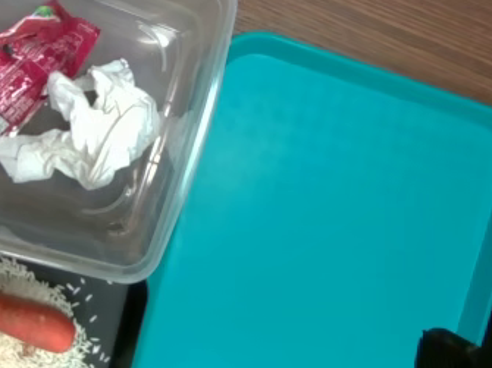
Prompt: Must the end effector translate rightward to align with the teal tray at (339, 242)?
Response: Yes.

Prompt: How far away along the pointing direction is the teal tray from the gripper fingertips?
Response: About 0.265 metres, forward only.

